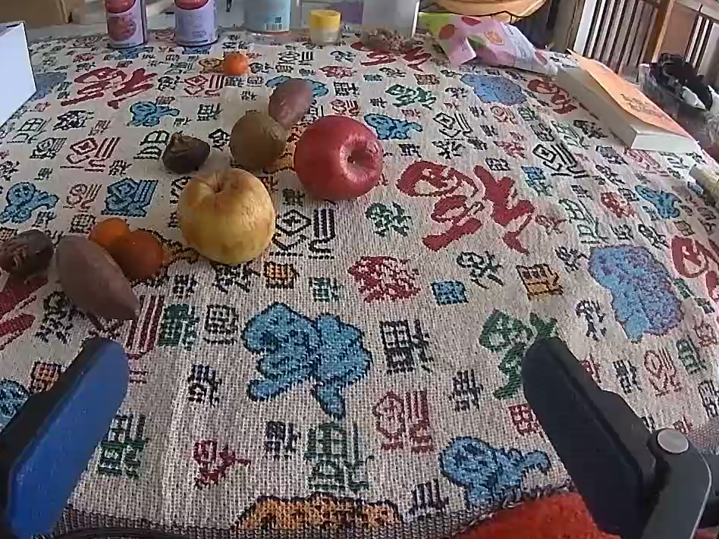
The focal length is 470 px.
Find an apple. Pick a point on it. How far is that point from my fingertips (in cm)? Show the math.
Where the fingertips would meet: pixel (326, 334), depth: about 12.9 cm
Apple: pixel (338, 155), depth: about 34.1 cm
Forward = object depth - fingertip depth = 34.1 - 12.9 = 21.2 cm
Right of the fingertips: about 1.1 cm
Down from the fingertips: about -7.4 cm
Distance = sqrt(forward^2 + right^2 + down^2) = sqrt(21.2^2 + 1.1^2 + (-7.4)^2) = 22.5 cm
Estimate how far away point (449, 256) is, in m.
0.331
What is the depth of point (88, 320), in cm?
26.5
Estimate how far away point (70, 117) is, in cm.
46.8
